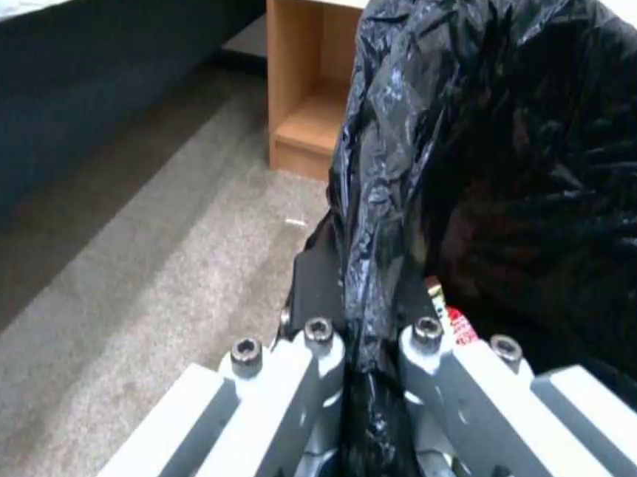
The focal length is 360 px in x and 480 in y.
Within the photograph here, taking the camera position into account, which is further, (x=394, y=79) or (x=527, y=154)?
(x=527, y=154)

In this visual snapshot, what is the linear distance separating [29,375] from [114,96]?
1.003 ft

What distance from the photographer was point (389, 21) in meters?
0.14

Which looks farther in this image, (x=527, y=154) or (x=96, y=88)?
(x=96, y=88)

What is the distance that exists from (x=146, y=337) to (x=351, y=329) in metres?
0.51

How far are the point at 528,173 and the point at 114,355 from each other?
527mm

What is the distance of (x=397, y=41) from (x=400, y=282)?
0.06 metres

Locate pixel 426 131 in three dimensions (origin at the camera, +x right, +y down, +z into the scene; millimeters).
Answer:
(35, -26, 120)

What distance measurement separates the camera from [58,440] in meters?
0.43

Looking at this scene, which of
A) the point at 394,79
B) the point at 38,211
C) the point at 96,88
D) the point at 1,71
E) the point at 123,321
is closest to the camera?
the point at 394,79

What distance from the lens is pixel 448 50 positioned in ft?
0.42

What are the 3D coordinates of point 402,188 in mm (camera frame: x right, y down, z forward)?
(25, -11, 110)

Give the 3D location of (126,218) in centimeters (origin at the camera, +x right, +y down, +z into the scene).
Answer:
(-36.8, -2.8, 69.0)

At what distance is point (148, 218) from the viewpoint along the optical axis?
0.69 metres

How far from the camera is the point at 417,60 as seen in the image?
124mm

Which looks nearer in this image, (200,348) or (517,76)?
(517,76)

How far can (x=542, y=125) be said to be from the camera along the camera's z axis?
0.17 metres

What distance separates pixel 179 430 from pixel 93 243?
68.5cm

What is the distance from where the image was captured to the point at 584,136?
171 mm

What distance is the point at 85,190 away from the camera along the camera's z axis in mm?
737

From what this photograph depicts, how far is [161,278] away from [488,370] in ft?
1.96

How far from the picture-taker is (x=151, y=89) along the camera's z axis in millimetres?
559

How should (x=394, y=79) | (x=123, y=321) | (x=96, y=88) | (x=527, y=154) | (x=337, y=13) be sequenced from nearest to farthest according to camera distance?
(x=394, y=79) → (x=527, y=154) → (x=96, y=88) → (x=123, y=321) → (x=337, y=13)
